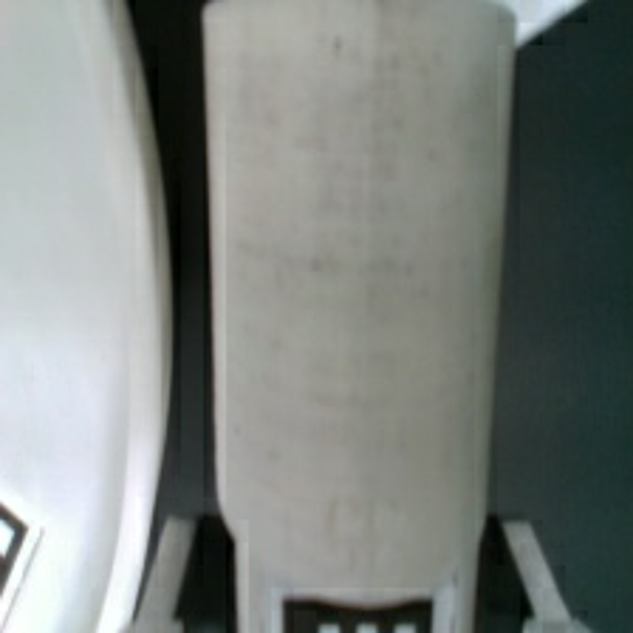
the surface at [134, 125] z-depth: 0.10 metres
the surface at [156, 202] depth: 0.10 metres
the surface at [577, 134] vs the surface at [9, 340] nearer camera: the surface at [9, 340]
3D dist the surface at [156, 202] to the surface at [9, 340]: 0.04 metres
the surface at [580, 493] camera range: 0.15 metres
